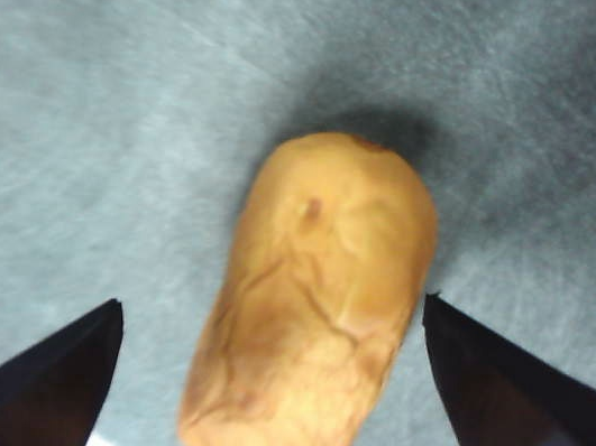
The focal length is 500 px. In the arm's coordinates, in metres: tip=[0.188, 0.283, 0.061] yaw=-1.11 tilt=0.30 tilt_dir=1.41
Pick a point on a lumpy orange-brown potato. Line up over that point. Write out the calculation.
Lumpy orange-brown potato: at (335, 244)
Spot straight below the gripper: (277, 314)
Error right in the image ≈ 0.015 m
Error up in the image ≈ 0.021 m
Image right, in the arm's axes = (cos(yaw), sin(yaw)) = (cos(-1.11), sin(-1.11)) = (0.445, -0.896)
Image up, in the arm's axes = (-sin(yaw), cos(yaw)) = (0.896, 0.445)
Move = error right × image right + error up × image up = 0.015 × (0.445, -0.896) + 0.021 × (0.896, 0.445) = (0.025, -0.004) m
Target = tip + move = (0.188, 0.283) + (0.025, -0.004) = (0.213, 0.279) m
Length of the move = √(0.025² + (-0.004)²) = 0.025 m
Lined up already (within 0.02 m)? 0.025 ≥ 0.02, so no
